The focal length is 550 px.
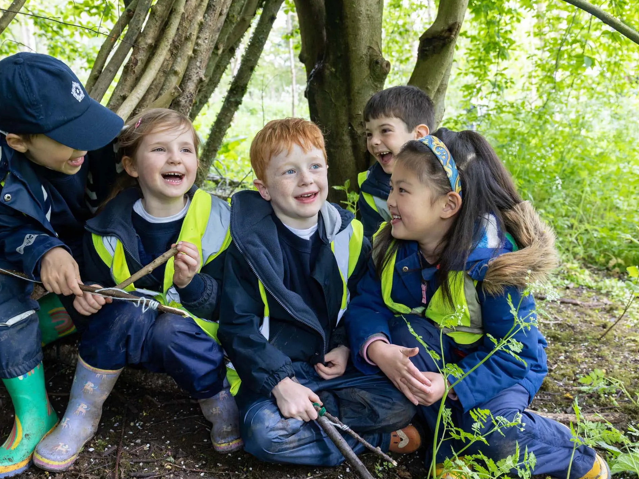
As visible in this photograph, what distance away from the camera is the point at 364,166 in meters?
3.48

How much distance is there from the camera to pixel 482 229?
194 cm

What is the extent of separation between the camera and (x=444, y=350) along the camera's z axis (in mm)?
2132

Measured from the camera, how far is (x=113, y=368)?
77.1 inches

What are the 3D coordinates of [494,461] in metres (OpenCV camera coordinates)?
(0.52, 0.66, 1.67)

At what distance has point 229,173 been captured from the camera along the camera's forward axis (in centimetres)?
627

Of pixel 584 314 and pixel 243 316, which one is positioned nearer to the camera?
pixel 243 316

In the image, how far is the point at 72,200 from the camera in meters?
2.16

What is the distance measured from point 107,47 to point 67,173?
0.95 m

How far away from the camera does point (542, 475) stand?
1959 millimetres

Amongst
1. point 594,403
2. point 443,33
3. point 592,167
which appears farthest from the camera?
point 592,167

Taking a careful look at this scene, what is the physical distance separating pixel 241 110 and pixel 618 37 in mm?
12327

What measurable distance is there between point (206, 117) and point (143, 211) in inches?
390

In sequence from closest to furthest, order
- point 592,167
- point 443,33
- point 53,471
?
point 53,471 → point 443,33 → point 592,167

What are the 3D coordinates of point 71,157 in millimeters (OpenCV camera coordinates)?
(-915, -304, 1998)

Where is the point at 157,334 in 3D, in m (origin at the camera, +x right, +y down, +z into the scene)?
(-0.58, 0.34, 1.95)

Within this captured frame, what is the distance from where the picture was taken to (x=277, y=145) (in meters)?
2.09

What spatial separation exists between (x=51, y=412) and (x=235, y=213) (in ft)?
3.32

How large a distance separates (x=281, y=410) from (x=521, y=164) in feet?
10.8

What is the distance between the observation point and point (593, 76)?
20.9 ft

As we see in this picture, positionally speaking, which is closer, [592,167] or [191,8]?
[191,8]

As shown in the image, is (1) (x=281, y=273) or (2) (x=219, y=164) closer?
(1) (x=281, y=273)

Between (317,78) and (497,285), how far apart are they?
2.07 meters
